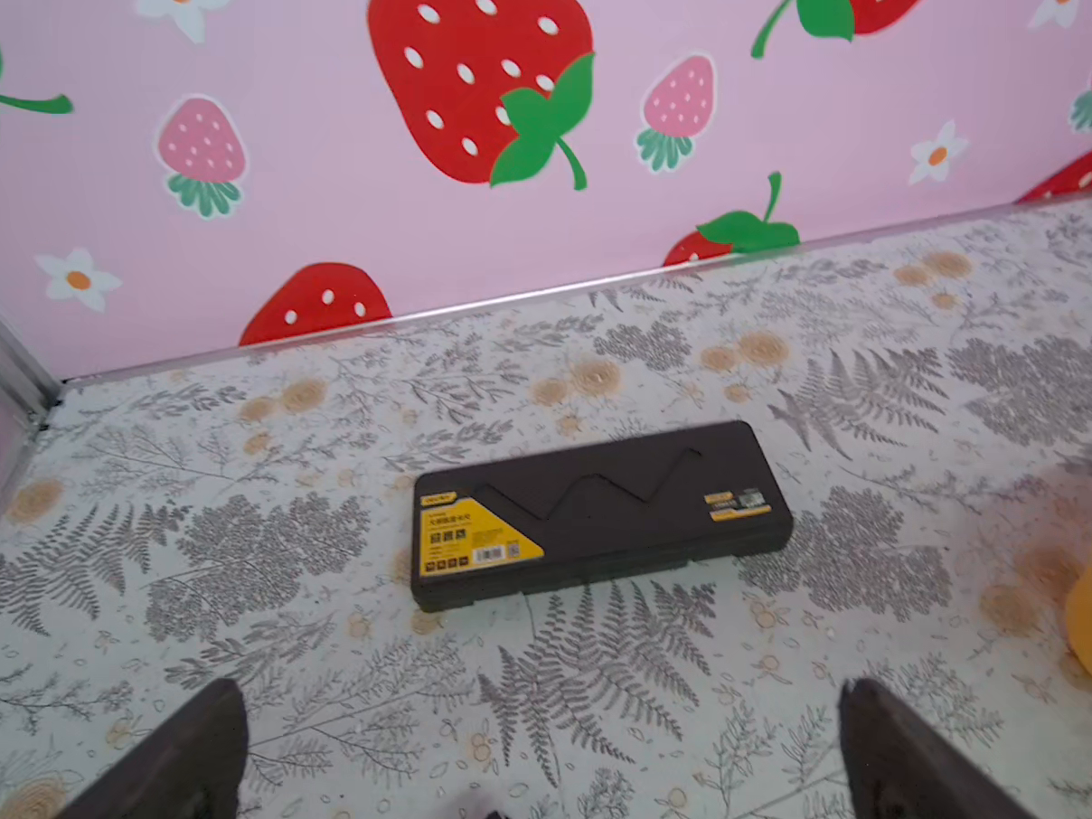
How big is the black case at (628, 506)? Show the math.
Real size ≈ 24.4 cm
Endpoints: (412, 545), (775, 480)
Size in the image = sqrt((775 - 412)^2 + (545 - 480)^2) = 369 px
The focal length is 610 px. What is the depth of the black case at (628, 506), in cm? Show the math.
Depth = focal length * real size / size in the image = 610 * 24.4 / 369 = 40.3 cm
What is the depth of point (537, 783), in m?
0.33
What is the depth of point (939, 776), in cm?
7.1
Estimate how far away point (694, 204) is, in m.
0.61
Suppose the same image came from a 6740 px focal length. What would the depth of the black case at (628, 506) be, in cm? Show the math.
Depth = focal length * real size / size in the image = 6740 * 24.4 / 369 = 445.7 cm
